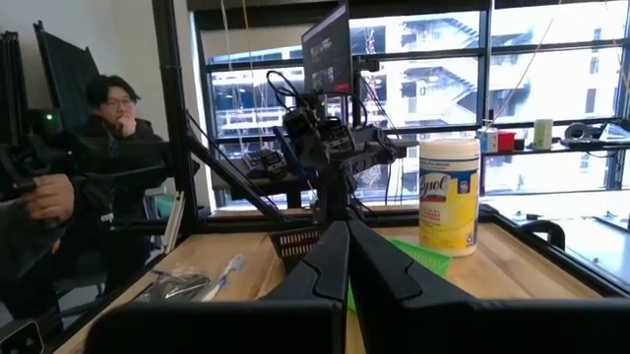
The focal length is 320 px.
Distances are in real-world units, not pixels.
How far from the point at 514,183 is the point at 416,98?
1.386 m

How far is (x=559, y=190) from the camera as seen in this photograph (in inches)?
133.76

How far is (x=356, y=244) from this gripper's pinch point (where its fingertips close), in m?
0.023

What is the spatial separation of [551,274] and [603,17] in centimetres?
415.3

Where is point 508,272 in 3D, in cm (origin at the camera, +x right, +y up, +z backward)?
(30.6, -15.6, -51.9)

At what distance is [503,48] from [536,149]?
5.525 feet

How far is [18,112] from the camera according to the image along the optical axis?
204.6 cm

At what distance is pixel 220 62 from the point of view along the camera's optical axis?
347.4 centimetres

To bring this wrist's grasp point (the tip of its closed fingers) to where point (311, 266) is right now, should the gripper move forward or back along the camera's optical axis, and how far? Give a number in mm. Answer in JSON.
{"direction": "back", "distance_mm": 38}

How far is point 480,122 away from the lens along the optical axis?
3.505 m

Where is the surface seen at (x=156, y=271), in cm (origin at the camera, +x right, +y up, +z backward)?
(-30.0, -17.2, -57.9)

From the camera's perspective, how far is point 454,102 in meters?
3.498

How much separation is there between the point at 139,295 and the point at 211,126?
329.5cm

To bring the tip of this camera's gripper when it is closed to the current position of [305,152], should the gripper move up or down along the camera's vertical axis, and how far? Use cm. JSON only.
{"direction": "up", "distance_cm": 6.4}

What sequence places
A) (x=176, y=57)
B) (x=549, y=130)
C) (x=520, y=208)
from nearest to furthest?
1. (x=176, y=57)
2. (x=549, y=130)
3. (x=520, y=208)

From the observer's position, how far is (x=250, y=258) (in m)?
0.629

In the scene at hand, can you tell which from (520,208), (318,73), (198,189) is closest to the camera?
(198,189)

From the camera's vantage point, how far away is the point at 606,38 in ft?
10.787

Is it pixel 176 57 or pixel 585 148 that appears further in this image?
pixel 585 148

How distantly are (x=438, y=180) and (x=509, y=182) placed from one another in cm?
339.2

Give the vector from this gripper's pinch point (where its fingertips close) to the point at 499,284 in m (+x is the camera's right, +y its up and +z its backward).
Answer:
(0.264, -0.146, -0.380)

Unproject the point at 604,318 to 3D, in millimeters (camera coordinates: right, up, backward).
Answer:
(32, -16, -35)

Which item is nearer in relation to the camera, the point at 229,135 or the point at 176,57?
the point at 176,57

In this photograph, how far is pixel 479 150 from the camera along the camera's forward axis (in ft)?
1.868

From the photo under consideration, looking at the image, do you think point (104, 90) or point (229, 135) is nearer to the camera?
point (104, 90)

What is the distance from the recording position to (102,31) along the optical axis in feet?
9.095

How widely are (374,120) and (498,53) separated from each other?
58.32 inches
